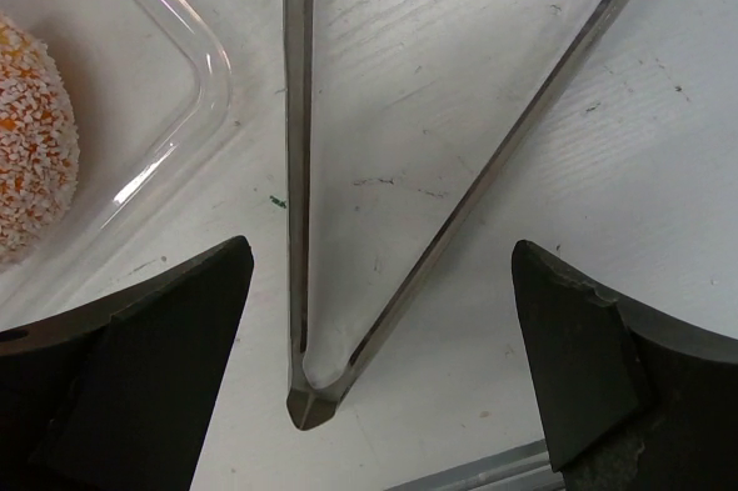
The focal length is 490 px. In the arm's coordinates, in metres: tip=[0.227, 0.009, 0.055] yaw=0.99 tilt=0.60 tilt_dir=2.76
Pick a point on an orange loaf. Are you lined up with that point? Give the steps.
Orange loaf: pixel (38, 121)
Going straight down, the gripper lands at: (400, 206)
Gap right in the image ≈ -0.119 m
Gap up in the image ≈ 0.036 m
Image right, in the arm's axes = (cos(yaw), sin(yaw)) = (cos(0.99), sin(0.99)) = (0.549, 0.836)
Image up, in the arm's axes = (-sin(yaw), cos(yaw)) = (-0.836, 0.549)
Move = gap right × image right + gap up × image up = -0.119 × (0.549, 0.836) + 0.036 × (-0.836, 0.549) = (-0.095, -0.080) m
New position = tip + move = (0.227, 0.009) + (-0.095, -0.080) = (0.132, -0.071) m
Distance to move = √((-0.095)² + (-0.080)²) = 0.124 m
Lined up (within 0.02 m)? 0.124 ≥ 0.02, so no
